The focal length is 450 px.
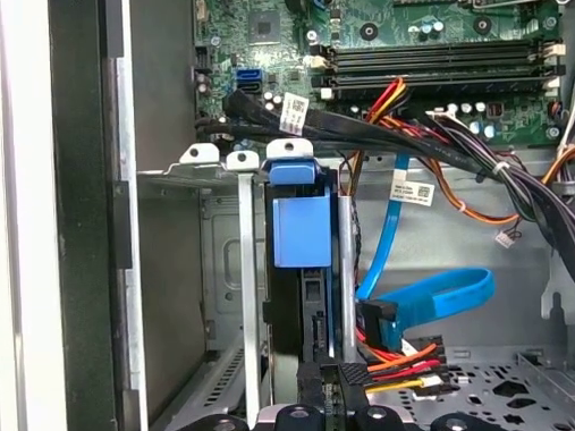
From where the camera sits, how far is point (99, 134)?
15.7 centimetres

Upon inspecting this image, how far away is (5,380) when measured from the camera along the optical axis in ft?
1.161

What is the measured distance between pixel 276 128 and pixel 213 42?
107 millimetres

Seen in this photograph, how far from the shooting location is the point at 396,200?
26.5cm

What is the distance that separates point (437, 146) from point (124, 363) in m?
0.185

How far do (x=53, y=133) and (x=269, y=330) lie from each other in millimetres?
106

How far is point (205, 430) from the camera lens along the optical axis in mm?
105

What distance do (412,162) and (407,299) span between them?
3.87 inches

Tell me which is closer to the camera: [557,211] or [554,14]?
[557,211]

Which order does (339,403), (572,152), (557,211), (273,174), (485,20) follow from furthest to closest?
(485,20) → (572,152) → (557,211) → (273,174) → (339,403)

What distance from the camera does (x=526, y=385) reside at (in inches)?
10.67

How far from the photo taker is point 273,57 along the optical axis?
0.306 m

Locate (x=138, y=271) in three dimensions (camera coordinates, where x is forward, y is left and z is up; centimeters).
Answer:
(16.5, 5.4, -2.0)

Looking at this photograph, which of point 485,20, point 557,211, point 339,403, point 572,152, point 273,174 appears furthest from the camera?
point 485,20

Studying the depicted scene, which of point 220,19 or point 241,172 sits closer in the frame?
point 241,172

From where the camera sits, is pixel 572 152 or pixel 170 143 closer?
pixel 170 143

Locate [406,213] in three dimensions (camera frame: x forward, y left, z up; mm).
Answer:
(319, -85, 1)

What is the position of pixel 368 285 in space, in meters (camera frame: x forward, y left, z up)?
(0.254, -0.046, -0.039)

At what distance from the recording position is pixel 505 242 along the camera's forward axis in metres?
0.307

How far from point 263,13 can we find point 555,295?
257 millimetres

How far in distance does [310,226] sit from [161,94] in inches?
4.34

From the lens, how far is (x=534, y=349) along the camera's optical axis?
311 mm

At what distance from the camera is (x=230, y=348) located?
0.314 meters
